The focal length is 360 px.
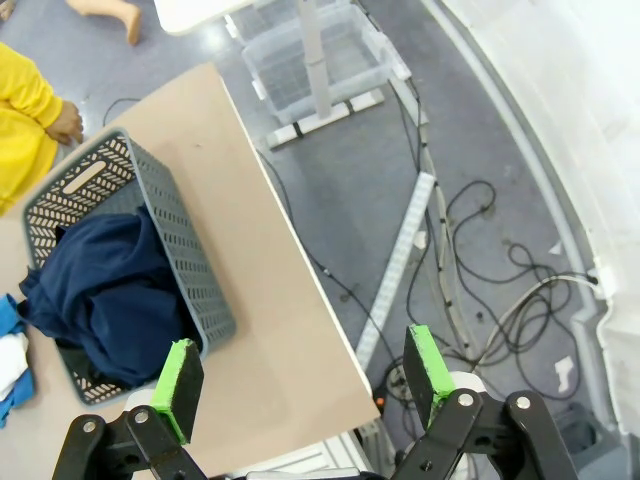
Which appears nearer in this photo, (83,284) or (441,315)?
(83,284)

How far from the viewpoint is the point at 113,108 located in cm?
152.6

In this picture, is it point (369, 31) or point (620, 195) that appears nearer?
point (620, 195)

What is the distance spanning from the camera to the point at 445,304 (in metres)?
1.303

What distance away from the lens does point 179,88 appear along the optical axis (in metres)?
0.520

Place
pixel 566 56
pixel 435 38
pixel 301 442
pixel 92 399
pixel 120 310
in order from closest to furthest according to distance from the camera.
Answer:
1. pixel 120 310
2. pixel 92 399
3. pixel 301 442
4. pixel 566 56
5. pixel 435 38

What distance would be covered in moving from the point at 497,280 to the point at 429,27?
1.148m

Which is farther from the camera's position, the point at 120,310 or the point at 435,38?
the point at 435,38

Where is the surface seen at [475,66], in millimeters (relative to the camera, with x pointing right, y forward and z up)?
(675, 1339, 794)

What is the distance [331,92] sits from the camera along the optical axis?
1.307 meters

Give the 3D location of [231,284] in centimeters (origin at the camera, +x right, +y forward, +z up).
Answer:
(-11.9, 48.4, -4.7)

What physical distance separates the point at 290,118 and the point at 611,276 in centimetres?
143.0

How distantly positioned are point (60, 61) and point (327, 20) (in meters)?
1.663

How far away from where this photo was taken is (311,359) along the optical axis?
0.466m

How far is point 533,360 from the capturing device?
1240 mm

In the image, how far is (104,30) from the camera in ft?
5.234

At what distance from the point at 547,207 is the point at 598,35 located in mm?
762

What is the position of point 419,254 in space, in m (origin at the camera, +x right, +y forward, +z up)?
(0.373, 1.326, -0.017)

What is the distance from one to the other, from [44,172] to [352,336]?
1.144 m

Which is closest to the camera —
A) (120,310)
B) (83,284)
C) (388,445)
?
(83,284)

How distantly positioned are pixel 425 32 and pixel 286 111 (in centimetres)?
75.0

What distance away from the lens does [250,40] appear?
1.332 meters

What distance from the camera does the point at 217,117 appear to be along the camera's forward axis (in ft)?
1.662
